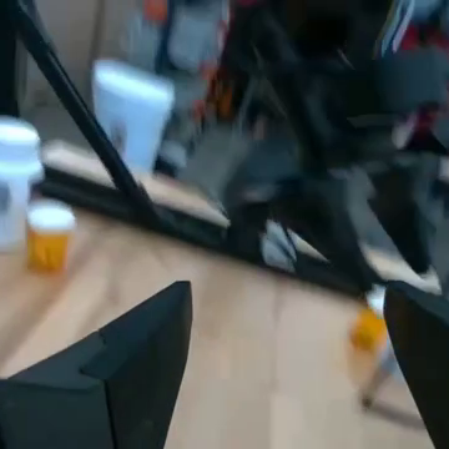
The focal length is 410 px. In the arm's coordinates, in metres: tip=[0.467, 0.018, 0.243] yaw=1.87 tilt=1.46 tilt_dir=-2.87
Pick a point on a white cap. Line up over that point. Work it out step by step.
White cap: pixel (51, 217)
Where the gripper would land: below the picture
Offset right in the picture: about -0.171 m
Offset up in the picture: about 0.285 m
Picture right, in the arm's axes = (cos(yaw), sin(yaw)) = (cos(1.87), sin(1.87)) = (-0.295, 0.956)
Picture up, in the arm's axes = (-sin(yaw), cos(yaw)) = (-0.956, -0.295)
Move = offset right * picture right + offset up * picture up = -0.171 * (-0.295, 0.956) + 0.285 * (-0.956, -0.295) = (-0.222, -0.248) m
New position = tip + move = (0.467, 0.018) + (-0.222, -0.248) = (0.245, -0.230) m
Distance to move = sqrt((-0.222)^2 + (-0.248)^2) = 0.333 m
Lined up already (within 0.02 m)? 0.333 >= 0.02, so no
